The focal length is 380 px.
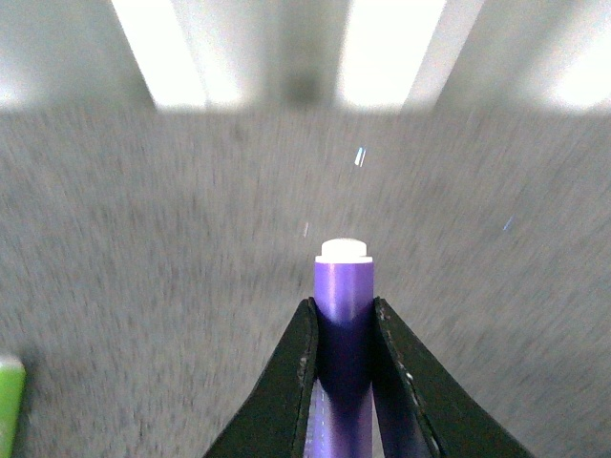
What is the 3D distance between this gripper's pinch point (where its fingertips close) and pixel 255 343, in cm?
10.3

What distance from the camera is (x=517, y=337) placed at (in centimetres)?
20.0

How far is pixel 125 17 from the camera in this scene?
0.750 ft

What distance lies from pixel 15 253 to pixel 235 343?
0.133m

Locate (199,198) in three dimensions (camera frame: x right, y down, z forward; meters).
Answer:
(-0.063, -0.021, 0.226)

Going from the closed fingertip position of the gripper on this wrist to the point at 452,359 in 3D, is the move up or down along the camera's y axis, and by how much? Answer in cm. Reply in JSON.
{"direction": "down", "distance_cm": 4.3}

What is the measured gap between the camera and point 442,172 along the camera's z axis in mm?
239

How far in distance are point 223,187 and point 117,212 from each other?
0.205ft

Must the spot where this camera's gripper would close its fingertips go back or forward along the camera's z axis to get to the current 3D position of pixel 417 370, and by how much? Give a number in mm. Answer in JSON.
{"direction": "back", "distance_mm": 29}

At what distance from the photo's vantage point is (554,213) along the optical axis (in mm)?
231

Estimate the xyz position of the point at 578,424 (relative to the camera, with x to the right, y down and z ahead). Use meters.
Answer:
(0.132, 0.092, 0.183)

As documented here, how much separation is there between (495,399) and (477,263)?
0.233 feet

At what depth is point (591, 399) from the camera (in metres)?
0.188

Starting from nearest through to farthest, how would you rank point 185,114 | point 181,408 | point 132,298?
point 181,408 < point 132,298 < point 185,114

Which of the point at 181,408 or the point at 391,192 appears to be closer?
the point at 181,408

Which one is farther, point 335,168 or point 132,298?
point 335,168

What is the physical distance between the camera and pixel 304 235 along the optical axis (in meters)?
0.218

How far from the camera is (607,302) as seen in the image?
20.9 centimetres

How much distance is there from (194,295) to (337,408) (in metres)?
0.132

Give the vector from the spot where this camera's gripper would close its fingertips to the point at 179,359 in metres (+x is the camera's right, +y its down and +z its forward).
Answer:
(-0.072, 0.041, 0.087)

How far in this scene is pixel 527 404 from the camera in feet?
0.612

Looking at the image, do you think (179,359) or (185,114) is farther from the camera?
(185,114)

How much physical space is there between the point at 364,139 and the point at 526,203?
0.108 m

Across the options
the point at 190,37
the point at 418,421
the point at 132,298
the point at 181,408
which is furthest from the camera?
the point at 190,37

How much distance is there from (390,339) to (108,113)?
0.247m

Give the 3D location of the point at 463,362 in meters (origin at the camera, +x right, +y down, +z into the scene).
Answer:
(0.081, 0.065, 0.194)

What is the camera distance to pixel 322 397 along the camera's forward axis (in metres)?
0.090
